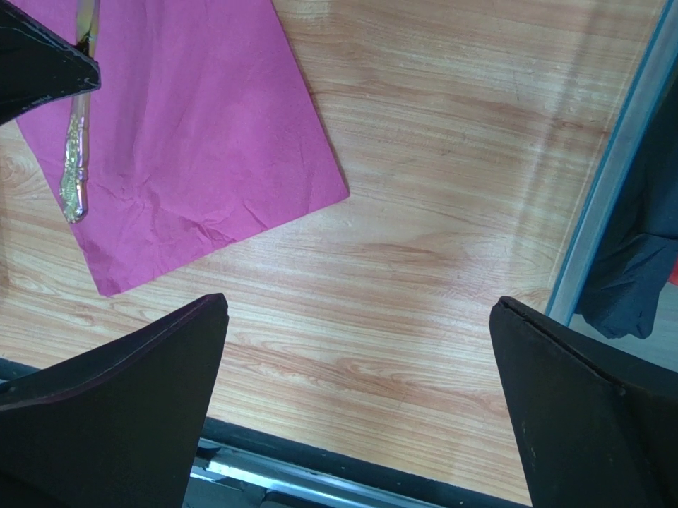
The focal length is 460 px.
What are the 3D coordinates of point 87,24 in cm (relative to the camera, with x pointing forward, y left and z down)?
(20.8, 11.3, -10.4)

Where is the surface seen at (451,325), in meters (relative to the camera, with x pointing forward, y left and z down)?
(0.292, -0.073, 0.046)

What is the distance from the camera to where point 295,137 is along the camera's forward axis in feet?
0.914

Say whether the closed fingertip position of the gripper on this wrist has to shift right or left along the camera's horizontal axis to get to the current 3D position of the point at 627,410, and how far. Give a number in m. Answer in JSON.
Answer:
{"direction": "right", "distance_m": 0.040}

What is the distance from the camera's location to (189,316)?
0.126 metres

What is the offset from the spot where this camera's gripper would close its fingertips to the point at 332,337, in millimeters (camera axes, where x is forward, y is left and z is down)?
(164, 10, 41)

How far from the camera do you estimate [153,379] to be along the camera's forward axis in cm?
10.2

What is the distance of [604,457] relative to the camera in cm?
7.8

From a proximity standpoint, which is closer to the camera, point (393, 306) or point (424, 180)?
point (424, 180)

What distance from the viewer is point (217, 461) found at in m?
0.367

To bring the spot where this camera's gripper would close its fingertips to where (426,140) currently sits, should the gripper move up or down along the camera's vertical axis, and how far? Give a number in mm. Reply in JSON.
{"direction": "up", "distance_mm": 83}

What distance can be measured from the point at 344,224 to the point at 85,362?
20.7 cm

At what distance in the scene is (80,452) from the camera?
0.077 meters

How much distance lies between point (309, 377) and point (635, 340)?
8.33 inches

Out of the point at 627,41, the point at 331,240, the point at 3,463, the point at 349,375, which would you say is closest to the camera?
the point at 3,463

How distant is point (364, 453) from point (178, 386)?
0.254 meters

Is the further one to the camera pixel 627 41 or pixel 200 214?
pixel 200 214

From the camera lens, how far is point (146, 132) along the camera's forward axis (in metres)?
0.300

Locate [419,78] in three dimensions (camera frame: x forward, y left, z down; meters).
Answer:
(0.256, -0.046, -0.100)

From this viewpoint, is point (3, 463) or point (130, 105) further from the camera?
point (130, 105)

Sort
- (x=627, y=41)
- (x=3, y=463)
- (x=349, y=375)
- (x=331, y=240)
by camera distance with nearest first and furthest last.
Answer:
(x=3, y=463) < (x=627, y=41) < (x=331, y=240) < (x=349, y=375)

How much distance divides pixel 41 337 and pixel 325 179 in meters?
0.273

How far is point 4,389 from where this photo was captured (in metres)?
0.080

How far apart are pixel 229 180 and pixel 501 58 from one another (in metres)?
0.178

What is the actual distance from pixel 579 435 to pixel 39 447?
0.305ft

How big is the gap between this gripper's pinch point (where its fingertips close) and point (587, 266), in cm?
11.0

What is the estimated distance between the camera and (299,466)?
35.4 centimetres
